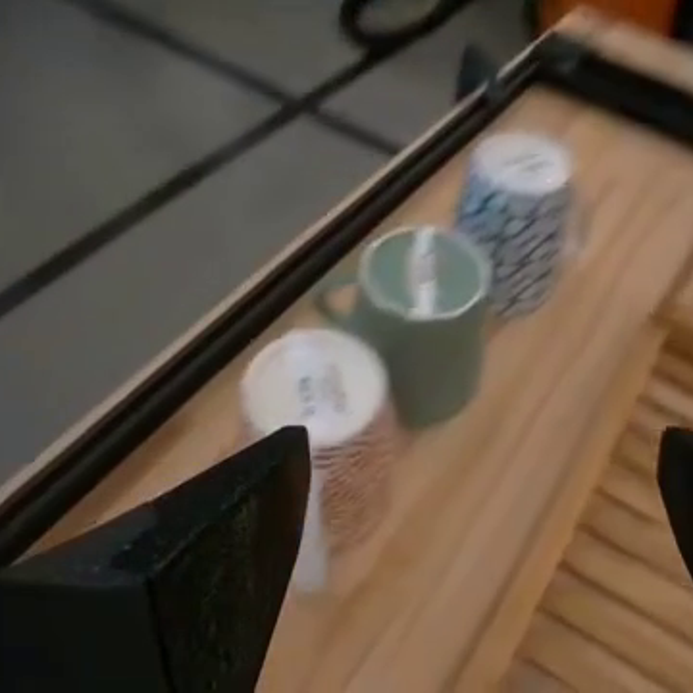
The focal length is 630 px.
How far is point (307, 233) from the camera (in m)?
0.456
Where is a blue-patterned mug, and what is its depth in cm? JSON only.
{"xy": [518, 199], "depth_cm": 39.0}
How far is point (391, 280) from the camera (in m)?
0.343
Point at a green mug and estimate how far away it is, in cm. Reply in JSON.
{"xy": [416, 316], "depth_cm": 33.0}
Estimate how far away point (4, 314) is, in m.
1.410
